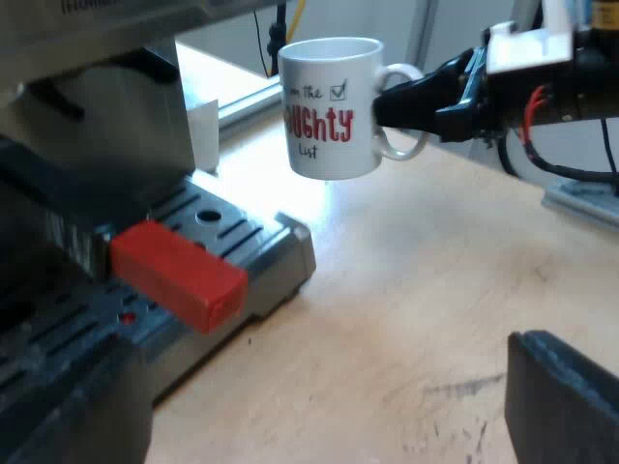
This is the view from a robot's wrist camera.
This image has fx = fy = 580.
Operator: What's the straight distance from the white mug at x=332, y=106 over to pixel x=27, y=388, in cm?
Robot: 27.1 centimeters
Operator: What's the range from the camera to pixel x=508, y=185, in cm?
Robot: 63.9 centimeters
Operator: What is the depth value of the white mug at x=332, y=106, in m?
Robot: 0.433 meters
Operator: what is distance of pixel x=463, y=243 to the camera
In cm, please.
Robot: 54.7 centimeters
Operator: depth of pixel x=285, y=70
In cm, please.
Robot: 43.8 centimeters
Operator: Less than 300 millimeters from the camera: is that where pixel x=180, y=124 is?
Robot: no
